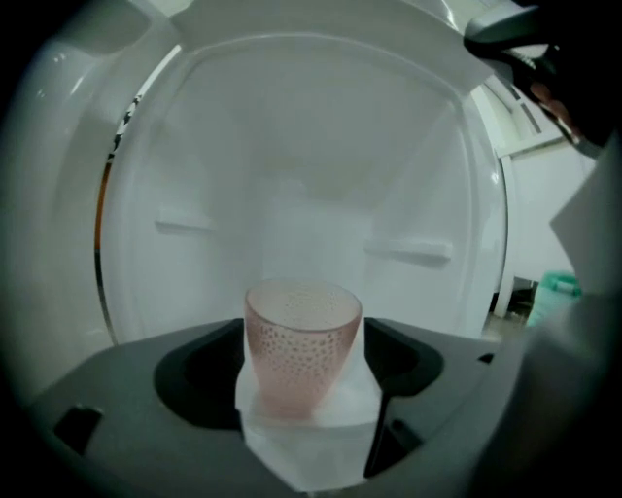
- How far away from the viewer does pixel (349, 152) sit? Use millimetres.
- Close to 192 mm.
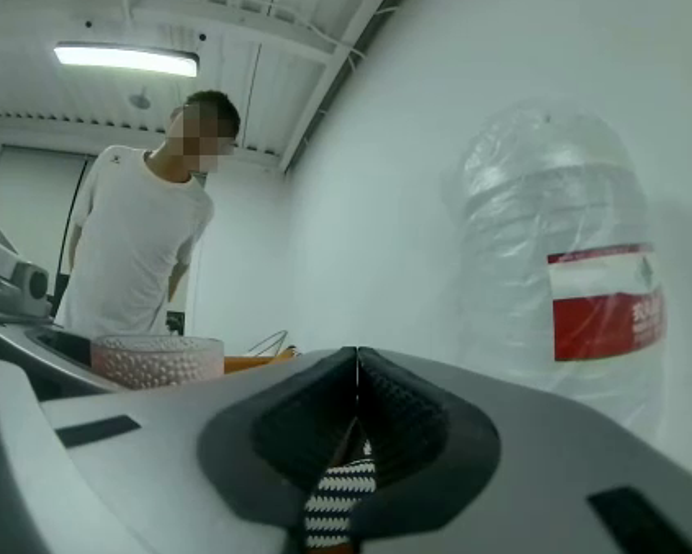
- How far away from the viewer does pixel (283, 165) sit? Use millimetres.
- Close to 2831 mm.
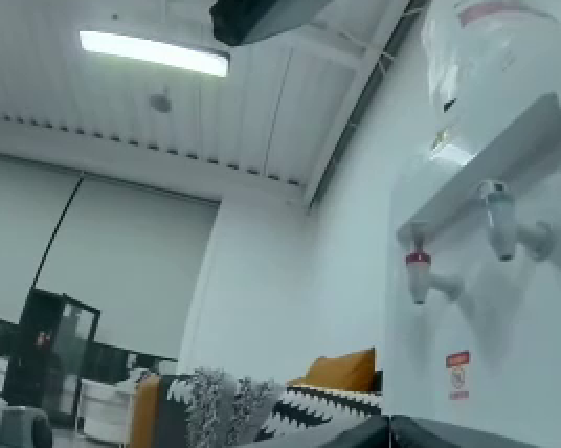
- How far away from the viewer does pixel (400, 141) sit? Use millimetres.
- Close to 1466 mm.
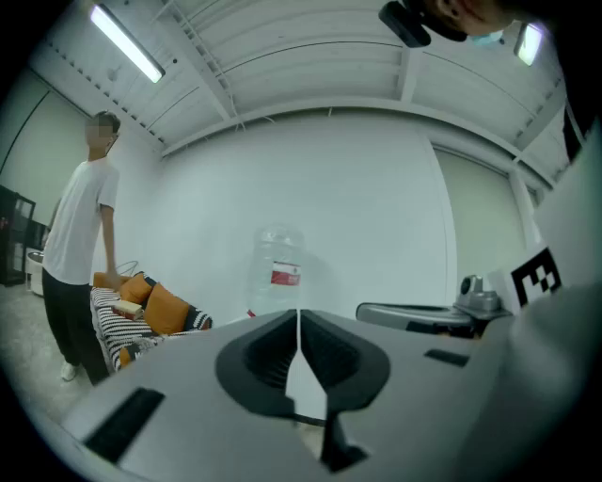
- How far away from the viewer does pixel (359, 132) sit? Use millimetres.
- Close to 1067 mm.
